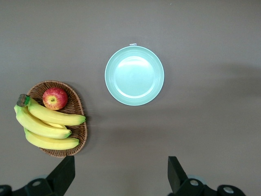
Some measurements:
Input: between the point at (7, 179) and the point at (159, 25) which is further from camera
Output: point at (7, 179)
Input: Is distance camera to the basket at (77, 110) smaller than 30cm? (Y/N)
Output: N
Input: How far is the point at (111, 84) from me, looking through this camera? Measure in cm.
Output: 53.8
